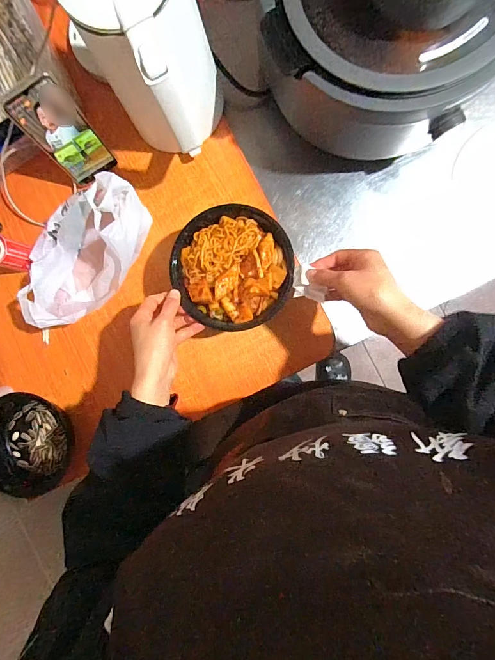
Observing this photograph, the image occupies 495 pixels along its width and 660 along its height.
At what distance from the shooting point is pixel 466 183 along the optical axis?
23.16 inches

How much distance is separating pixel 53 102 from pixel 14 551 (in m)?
0.686

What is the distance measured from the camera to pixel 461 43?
41.6cm

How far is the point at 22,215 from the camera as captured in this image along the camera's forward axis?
2.032ft

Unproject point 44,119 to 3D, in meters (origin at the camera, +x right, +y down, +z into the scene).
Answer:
(-0.280, -0.289, 0.486)

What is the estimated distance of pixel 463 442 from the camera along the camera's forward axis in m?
0.236

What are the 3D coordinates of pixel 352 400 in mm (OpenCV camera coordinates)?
(123, 84, 436)

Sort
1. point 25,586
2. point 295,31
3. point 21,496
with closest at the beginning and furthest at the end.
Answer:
point 295,31, point 25,586, point 21,496

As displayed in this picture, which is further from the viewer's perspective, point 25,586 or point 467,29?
point 25,586

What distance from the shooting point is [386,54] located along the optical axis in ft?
1.402

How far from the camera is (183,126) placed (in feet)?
1.431

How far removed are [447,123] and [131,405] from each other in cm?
52.4

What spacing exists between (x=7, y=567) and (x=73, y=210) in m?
0.566

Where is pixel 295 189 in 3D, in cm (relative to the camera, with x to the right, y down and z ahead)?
(7.6, -22.7, 59.9)

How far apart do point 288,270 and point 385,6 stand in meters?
0.293

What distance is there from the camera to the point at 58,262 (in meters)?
0.553

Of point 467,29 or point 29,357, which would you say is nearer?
point 467,29

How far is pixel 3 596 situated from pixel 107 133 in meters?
0.768

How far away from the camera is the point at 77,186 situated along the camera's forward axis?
2.010 ft

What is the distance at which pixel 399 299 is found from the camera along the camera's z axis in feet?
1.299

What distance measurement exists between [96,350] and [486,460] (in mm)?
573

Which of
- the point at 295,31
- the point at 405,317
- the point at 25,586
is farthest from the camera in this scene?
the point at 25,586
